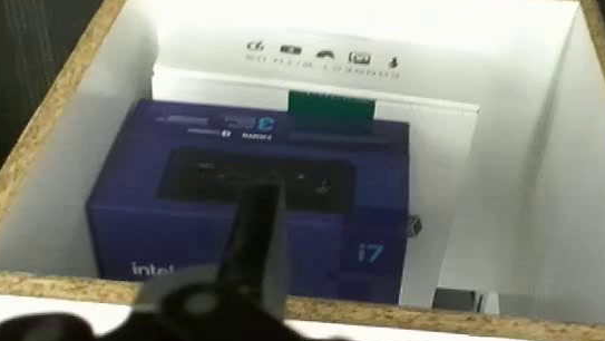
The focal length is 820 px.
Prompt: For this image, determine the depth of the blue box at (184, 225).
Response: ~502 millimeters

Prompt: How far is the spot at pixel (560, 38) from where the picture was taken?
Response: ~588 millimeters

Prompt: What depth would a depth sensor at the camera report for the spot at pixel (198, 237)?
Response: ~506 millimeters

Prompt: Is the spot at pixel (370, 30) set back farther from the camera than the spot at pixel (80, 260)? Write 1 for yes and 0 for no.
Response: 1

